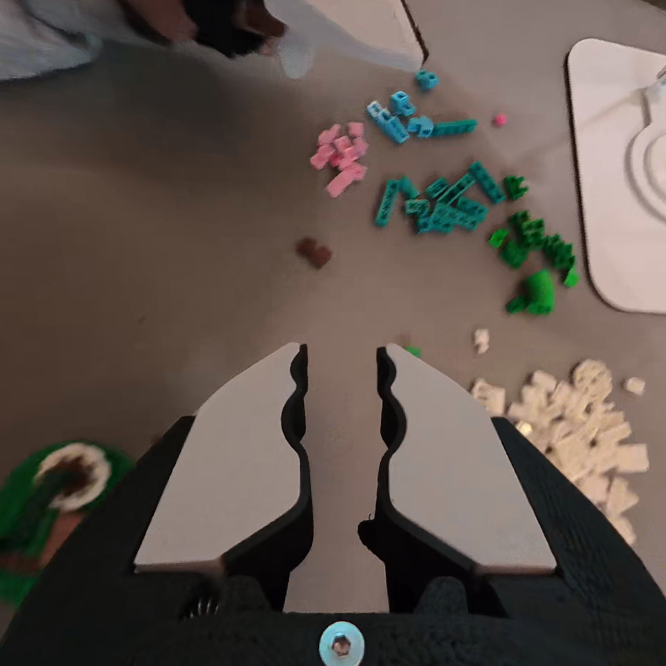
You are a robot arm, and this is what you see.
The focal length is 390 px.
- pixel column 119, row 83/pixel column 541, row 463 farther from lens: pixel column 119, row 83
- dist pixel column 339, row 4 to pixel column 401, row 101: 15.9 centimetres
- pixel column 347, row 304 compared to pixel column 529, row 524, nearer: pixel column 529, row 524
- range to pixel column 401, row 101: 28.0 centimetres
